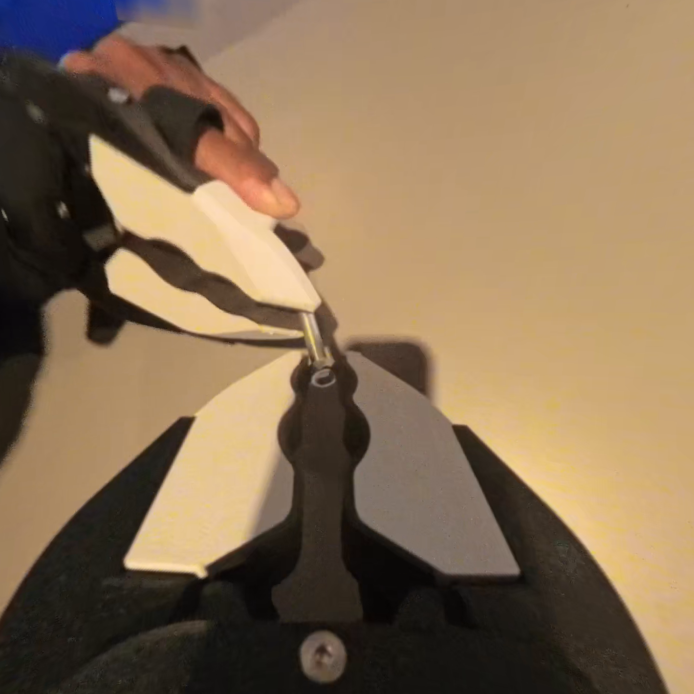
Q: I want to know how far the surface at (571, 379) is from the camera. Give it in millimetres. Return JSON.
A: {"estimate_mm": 194}
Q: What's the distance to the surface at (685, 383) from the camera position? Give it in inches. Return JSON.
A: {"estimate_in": 7.3}
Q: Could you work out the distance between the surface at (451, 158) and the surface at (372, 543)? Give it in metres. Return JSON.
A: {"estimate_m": 0.230}
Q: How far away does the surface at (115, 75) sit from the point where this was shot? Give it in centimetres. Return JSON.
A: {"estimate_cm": 15.9}
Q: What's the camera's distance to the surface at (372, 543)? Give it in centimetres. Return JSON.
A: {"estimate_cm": 6.5}
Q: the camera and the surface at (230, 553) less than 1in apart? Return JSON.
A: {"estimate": false}
